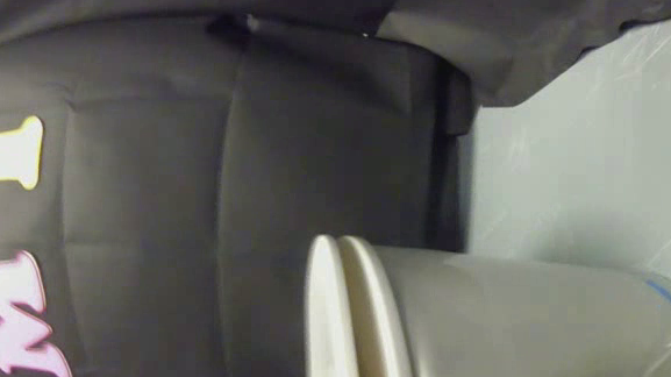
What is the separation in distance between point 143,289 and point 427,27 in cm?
76.8

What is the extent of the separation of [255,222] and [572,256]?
521 millimetres

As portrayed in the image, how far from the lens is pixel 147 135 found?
0.638m

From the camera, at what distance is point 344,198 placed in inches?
27.57

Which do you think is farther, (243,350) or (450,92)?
(450,92)

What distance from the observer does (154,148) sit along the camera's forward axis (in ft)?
2.099

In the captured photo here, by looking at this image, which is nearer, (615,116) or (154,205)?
(615,116)

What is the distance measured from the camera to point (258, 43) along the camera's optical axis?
0.677 m

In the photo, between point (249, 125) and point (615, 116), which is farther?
point (249, 125)

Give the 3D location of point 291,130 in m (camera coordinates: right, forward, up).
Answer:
(-0.081, 0.682, 0.121)

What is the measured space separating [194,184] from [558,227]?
0.597 meters

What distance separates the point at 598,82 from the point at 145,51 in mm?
762

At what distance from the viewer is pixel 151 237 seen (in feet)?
2.105

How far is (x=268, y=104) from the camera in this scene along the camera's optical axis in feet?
2.213

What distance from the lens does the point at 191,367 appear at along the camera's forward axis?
660mm

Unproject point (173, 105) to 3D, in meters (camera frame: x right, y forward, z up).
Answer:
(-0.298, 0.645, 0.188)

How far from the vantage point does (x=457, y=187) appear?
78.2 centimetres

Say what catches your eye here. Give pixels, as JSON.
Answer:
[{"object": "glossy white ceramic toilet", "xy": [563, 351]}]
